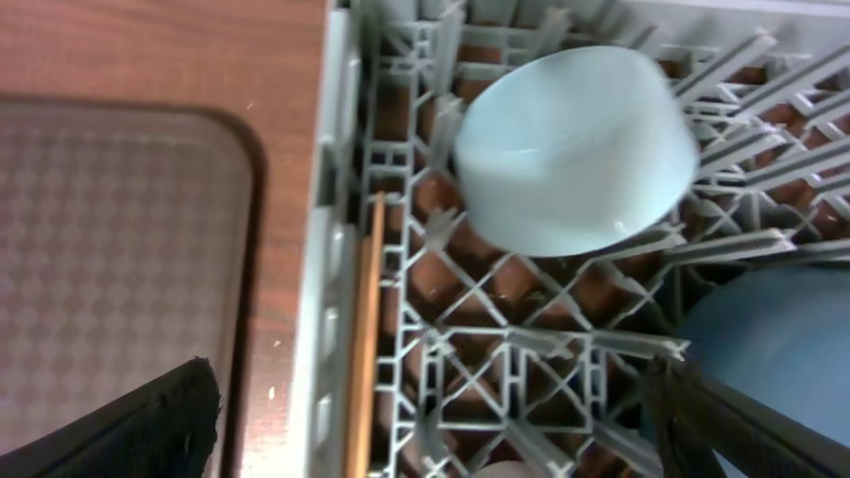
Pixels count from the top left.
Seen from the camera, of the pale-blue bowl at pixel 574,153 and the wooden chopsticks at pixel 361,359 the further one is the wooden chopsticks.
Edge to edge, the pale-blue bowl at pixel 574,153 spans 104 mm.
